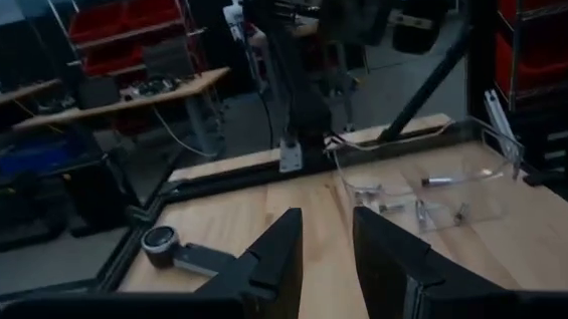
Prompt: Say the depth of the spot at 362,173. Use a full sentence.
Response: The spot at 362,173 is at a depth of 0.68 metres.

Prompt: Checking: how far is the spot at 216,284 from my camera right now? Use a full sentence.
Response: The range from the camera to the spot at 216,284 is 0.06 metres.

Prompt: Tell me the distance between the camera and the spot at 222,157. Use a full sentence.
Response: The z-distance from the camera to the spot at 222,157 is 2.99 metres.

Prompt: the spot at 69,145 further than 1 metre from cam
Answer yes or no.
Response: Yes.

